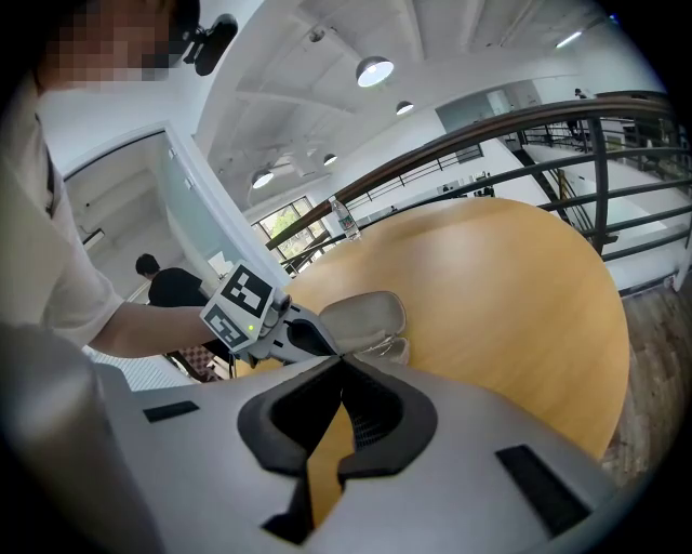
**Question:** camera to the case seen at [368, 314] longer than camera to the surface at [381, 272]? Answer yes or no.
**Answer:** No.

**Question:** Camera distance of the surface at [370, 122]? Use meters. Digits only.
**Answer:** 4.069

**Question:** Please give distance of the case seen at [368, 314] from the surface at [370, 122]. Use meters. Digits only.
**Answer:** 6.190

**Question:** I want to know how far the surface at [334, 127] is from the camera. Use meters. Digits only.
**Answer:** 4.370

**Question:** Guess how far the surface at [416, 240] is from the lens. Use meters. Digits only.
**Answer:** 0.434

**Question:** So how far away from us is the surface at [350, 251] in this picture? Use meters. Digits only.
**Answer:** 0.663

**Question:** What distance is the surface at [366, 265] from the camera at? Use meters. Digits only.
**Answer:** 0.488

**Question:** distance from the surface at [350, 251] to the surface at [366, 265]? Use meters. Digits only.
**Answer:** 0.191

